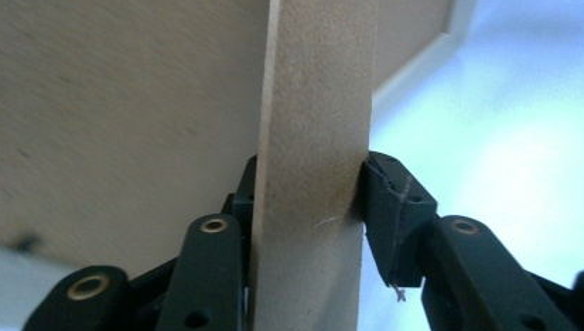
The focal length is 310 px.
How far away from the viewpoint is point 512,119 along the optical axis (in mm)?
178

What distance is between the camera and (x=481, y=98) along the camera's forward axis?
0.614ft

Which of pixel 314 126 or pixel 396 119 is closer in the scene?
pixel 314 126

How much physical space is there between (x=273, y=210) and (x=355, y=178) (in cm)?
3.3

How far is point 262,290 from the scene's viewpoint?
0.070 m

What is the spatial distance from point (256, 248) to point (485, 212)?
0.453 ft

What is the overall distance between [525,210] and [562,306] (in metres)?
0.120

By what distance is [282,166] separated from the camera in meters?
0.073

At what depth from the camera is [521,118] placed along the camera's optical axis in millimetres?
178

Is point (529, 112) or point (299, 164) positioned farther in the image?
point (529, 112)

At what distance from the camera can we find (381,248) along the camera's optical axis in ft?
0.277

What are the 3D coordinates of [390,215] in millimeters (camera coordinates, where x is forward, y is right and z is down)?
(79, 25, 13)

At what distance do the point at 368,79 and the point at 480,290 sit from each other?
6.9 centimetres

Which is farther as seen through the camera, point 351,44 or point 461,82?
point 461,82

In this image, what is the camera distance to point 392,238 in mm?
78

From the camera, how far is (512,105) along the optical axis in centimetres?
18.2

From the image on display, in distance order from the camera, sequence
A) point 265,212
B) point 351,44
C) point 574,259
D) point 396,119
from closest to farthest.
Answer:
1. point 265,212
2. point 351,44
3. point 574,259
4. point 396,119

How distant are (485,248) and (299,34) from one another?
6.4 cm

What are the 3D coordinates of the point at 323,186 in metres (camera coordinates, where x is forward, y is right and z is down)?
(0.083, 0.008, 0.006)

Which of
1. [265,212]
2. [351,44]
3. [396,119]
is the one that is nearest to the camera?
[265,212]

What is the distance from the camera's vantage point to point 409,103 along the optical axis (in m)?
0.192

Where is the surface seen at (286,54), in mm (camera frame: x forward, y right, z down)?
(73, -1, -27)
